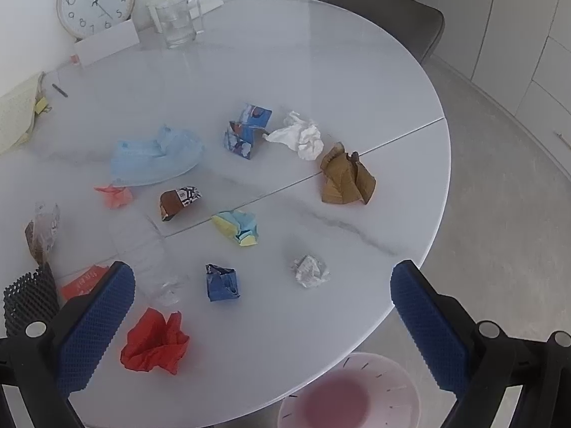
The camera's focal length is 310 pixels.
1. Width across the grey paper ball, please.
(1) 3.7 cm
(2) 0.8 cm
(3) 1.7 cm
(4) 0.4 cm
(1) 3.7 cm
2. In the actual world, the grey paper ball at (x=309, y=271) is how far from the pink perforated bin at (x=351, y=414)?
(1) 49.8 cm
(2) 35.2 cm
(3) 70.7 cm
(1) 49.8 cm
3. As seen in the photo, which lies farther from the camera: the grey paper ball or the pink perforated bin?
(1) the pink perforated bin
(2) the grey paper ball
(1) the pink perforated bin
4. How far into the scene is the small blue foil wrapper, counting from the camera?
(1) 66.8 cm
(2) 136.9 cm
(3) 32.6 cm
(3) 32.6 cm
